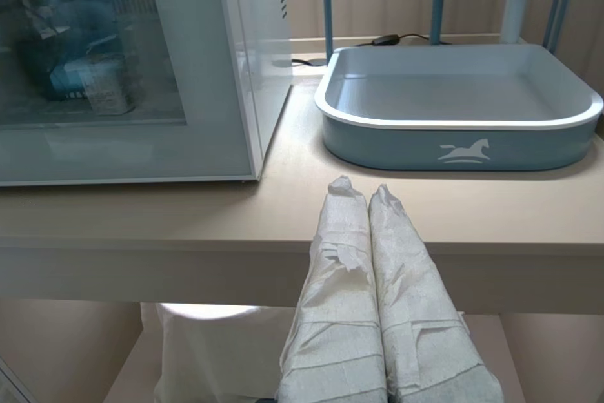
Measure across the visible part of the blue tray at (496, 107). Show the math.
True span ≈ 33.1 cm
Edge pixels: (317, 107), (603, 107)
Span in pixels = 603 - 317 = 286 px
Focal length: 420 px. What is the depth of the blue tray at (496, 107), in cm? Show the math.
Distance from the camera = focal length × true span / span in pixels = 420 × 33.1 / 286 = 48.6 cm
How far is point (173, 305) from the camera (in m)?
0.685
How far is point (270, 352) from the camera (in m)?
0.696
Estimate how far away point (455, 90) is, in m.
0.698
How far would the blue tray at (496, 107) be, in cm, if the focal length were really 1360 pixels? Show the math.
Distance from the camera = focal length × true span / span in pixels = 1360 × 33.1 / 286 = 157.4 cm
